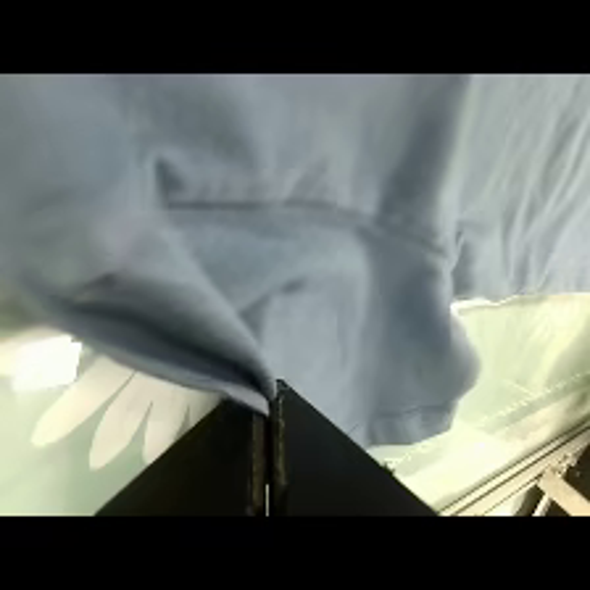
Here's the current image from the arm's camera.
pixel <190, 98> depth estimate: 153 mm
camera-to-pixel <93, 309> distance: 156 mm
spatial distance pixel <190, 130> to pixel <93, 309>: 51 mm
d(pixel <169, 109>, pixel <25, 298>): 56 mm
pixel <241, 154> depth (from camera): 171 mm
